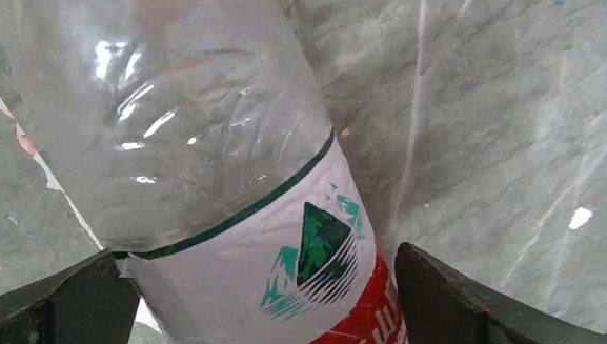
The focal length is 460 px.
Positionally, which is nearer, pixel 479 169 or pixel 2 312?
pixel 2 312

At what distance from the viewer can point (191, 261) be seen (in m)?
0.10

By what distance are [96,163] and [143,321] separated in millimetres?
90

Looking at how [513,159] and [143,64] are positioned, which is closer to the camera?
[143,64]

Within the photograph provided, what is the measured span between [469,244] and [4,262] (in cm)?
17.0

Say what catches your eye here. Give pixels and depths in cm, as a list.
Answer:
- red-and-white-labelled bottle [263,258]: 10.0 cm

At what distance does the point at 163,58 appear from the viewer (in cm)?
9.2

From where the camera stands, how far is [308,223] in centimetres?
10.4

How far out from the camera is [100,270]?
0.11 metres

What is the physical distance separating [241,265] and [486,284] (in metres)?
0.13

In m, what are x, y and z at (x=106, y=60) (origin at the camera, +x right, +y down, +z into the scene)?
(-0.040, -0.022, 0.091)

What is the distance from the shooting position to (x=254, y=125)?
0.323 feet

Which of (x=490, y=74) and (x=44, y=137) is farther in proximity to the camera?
(x=490, y=74)

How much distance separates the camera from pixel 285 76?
10.4 cm

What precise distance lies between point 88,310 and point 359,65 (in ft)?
0.34

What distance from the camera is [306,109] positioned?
0.11 m

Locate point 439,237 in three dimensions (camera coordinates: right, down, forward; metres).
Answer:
(0.052, 0.025, 0.177)

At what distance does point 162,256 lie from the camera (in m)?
0.10
